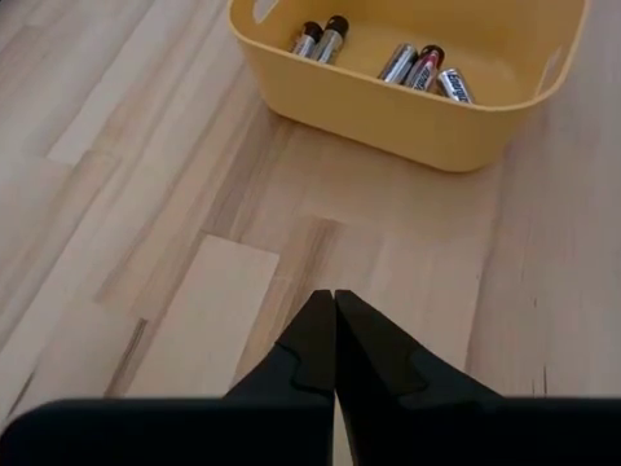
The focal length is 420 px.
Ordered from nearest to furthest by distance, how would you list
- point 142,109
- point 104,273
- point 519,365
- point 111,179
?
1. point 519,365
2. point 104,273
3. point 111,179
4. point 142,109

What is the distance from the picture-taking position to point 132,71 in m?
0.275

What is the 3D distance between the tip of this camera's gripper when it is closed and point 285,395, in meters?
0.053

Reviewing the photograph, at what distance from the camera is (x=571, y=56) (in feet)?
0.564

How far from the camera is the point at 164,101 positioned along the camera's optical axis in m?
0.261

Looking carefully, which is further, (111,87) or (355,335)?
(111,87)

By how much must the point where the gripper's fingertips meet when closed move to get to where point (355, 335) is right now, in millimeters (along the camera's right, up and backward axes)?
(3, 1, 31)

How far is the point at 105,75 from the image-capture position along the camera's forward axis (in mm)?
275

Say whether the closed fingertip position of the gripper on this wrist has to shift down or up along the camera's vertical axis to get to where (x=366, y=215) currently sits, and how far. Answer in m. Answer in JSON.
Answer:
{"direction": "up", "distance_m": 0.029}

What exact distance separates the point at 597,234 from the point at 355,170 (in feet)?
0.391

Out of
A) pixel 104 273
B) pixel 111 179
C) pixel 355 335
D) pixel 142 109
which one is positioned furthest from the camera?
pixel 142 109

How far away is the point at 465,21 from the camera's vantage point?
245 millimetres

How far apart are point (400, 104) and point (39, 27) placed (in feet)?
0.942

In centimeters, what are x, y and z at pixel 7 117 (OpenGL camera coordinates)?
(-20.0, 7.6, -26.5)

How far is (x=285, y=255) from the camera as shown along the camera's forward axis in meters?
0.207

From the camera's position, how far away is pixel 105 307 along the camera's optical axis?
0.201 metres

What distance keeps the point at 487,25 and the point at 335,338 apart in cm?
23.4

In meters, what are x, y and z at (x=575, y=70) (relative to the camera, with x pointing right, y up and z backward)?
(0.153, 0.094, -0.248)

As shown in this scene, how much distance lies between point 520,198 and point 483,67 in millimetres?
89

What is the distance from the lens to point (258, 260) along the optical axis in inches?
8.16

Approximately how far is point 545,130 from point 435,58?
7.2cm

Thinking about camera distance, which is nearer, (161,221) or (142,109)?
(161,221)

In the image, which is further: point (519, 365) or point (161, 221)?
point (161, 221)

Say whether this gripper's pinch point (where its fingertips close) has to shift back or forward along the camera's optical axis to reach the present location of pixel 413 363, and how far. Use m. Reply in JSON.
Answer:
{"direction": "back", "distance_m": 0.043}

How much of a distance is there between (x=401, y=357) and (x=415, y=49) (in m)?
0.238

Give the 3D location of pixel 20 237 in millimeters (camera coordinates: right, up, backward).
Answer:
(-160, -3, -222)

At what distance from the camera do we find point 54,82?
27.6 cm
